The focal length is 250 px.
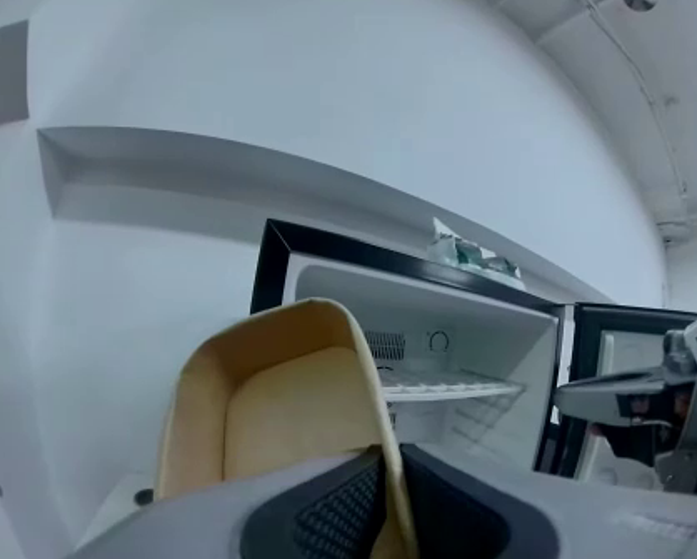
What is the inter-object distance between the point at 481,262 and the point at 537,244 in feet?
1.863

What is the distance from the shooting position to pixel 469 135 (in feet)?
2.111

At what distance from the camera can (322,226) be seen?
64.2 centimetres

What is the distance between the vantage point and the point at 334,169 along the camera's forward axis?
515 mm

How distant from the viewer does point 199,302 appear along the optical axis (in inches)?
21.16

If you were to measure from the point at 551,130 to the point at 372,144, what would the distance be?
98.1 centimetres

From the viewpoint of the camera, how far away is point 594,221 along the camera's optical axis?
0.915m

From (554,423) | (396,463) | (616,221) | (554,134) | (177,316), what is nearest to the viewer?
(396,463)

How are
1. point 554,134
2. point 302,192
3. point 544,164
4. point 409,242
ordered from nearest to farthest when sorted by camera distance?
1. point 302,192
2. point 409,242
3. point 544,164
4. point 554,134

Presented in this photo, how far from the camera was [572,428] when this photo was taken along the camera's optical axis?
0.715ft

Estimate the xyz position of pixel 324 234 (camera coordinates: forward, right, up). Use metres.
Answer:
(0.206, -0.020, 0.036)

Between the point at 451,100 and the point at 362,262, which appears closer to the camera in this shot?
the point at 362,262

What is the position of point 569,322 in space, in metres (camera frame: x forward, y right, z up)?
(0.287, 0.332, -0.055)

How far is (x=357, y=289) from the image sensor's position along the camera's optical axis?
10.03 inches

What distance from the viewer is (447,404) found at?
457mm

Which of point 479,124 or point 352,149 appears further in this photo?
point 479,124

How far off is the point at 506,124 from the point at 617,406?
0.956 meters

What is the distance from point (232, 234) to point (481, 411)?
25.43 inches

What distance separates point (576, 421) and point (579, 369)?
7.5 centimetres

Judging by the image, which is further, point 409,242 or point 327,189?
point 409,242

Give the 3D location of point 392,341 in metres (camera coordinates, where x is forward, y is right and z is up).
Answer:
(0.439, 0.078, -0.111)

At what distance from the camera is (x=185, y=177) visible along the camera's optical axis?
1.834 feet

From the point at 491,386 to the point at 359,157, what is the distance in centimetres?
50.5
